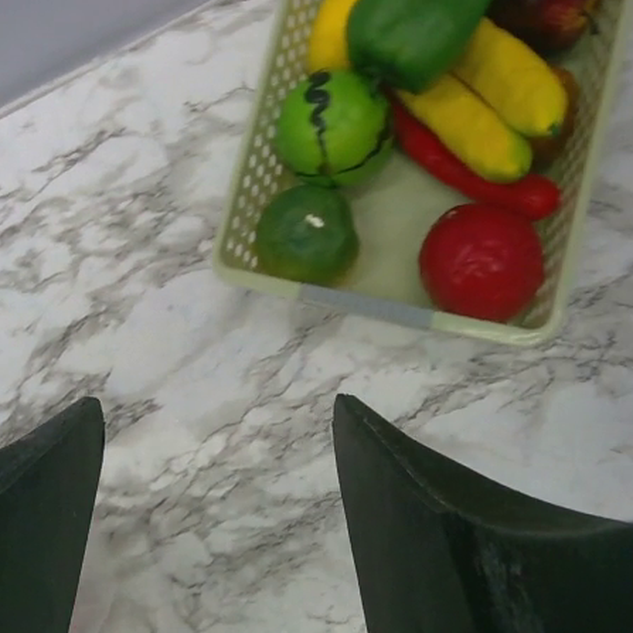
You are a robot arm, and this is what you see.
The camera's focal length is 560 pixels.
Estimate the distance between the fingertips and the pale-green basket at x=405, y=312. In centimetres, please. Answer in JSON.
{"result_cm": 20}
